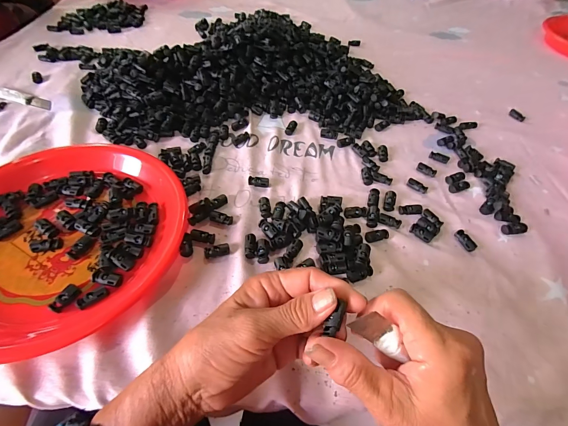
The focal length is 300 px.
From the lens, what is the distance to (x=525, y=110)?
531 millimetres

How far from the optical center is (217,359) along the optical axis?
18.8 cm

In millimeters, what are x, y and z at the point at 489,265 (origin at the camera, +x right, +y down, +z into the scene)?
(235, 60, 342)

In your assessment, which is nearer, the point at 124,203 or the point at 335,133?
the point at 124,203

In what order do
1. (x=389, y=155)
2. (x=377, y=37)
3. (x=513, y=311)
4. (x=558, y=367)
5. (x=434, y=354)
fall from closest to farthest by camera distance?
(x=434, y=354)
(x=558, y=367)
(x=513, y=311)
(x=389, y=155)
(x=377, y=37)

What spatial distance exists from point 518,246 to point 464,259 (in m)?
0.075

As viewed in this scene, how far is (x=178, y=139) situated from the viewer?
1.473ft

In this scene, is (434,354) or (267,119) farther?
(267,119)

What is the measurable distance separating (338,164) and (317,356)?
0.304m

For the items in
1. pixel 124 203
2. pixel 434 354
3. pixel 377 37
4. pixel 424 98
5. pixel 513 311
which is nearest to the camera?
pixel 434 354

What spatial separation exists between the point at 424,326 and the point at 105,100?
522 millimetres

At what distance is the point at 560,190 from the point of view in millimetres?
418

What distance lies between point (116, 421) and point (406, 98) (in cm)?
58.7

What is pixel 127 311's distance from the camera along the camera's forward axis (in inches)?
11.09

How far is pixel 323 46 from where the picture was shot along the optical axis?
55.5 centimetres

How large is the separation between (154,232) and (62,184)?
13.9 centimetres

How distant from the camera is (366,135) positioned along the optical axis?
18.75 inches

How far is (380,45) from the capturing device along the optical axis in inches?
26.06

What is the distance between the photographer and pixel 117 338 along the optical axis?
271mm

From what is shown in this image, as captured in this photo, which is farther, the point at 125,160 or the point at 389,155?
the point at 389,155

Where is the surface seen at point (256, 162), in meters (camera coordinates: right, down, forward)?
(-0.038, -0.071, 0.422)

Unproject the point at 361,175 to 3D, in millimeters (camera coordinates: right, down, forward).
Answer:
(109, -52, 419)

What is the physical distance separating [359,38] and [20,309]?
0.757 meters
